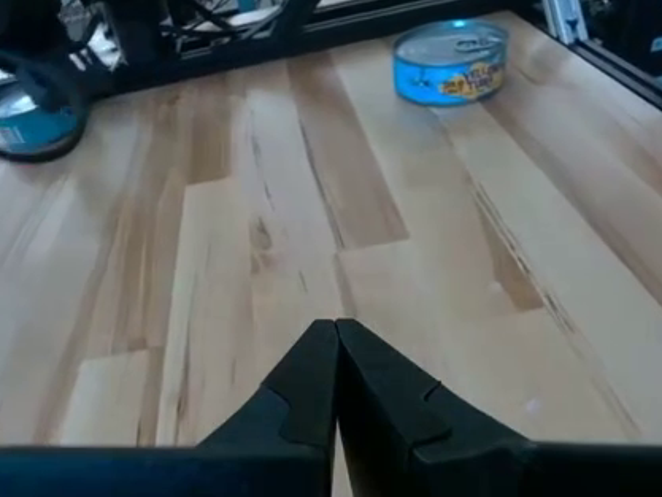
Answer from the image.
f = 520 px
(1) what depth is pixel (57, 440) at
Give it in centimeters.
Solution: 21.1cm.
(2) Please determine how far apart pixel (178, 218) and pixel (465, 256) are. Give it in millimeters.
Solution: 179mm.
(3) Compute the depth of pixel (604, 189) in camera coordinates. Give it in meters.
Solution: 0.293m.
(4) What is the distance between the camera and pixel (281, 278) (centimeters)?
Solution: 27.1cm.
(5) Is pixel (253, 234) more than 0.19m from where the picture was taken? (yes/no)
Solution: Yes.
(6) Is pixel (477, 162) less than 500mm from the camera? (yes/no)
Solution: Yes.
